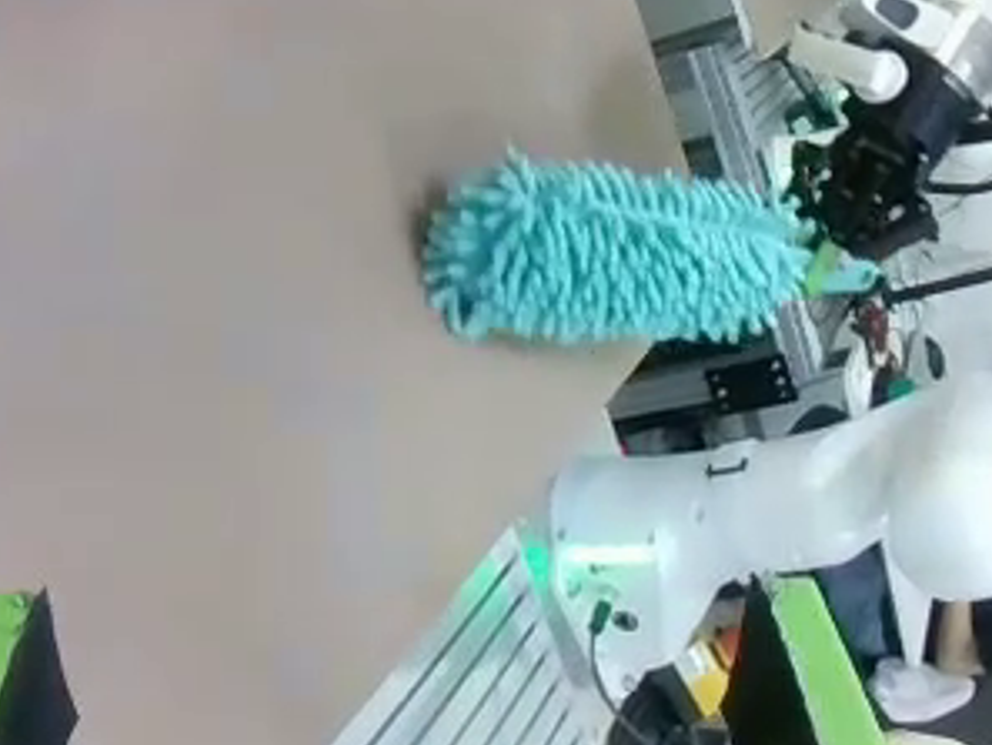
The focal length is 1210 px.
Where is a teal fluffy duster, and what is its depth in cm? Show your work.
Pixel: (569, 255)
Opposite edges: (611, 339), (623, 169)
Size in the image = sqrt((623 - 611)**2 + (339 - 169)**2) = 170 px
Actual size ~ 10.2 cm
Depth = focal length * actual size / size in the image = 1210 * 10.2 / 170 = 72.6 cm
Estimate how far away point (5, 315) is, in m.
0.407
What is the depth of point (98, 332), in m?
0.444
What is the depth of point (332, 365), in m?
0.563
